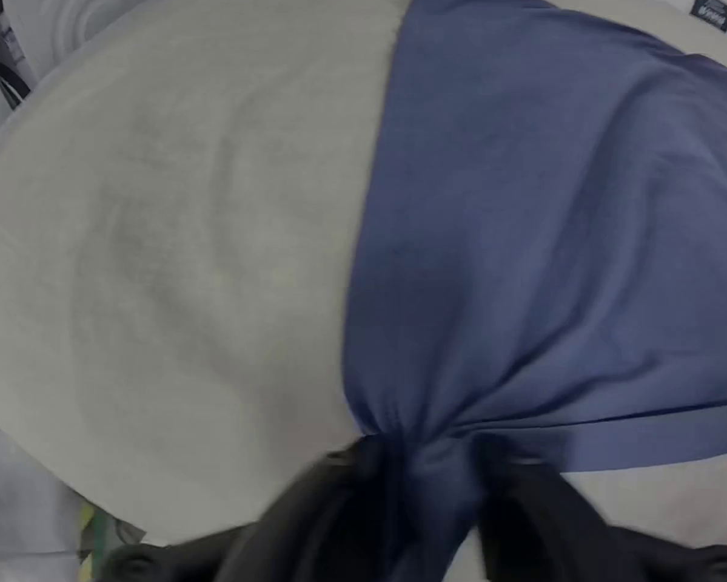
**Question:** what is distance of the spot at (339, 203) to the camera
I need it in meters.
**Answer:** The spot at (339, 203) is at a depth of 0.161 m.

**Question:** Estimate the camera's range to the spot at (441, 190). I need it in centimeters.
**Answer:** The camera sees the spot at (441, 190) at a depth of 18.0 cm.

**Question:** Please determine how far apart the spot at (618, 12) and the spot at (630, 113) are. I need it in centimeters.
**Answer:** The direct distance between the spot at (618, 12) and the spot at (630, 113) works out to 40.3 cm.

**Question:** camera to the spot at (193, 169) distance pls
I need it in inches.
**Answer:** The camera is separated from the spot at (193, 169) by 7.3 in.

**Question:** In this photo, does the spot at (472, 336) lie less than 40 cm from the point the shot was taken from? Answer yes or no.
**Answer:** Yes

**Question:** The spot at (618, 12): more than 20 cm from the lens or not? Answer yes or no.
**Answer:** Yes

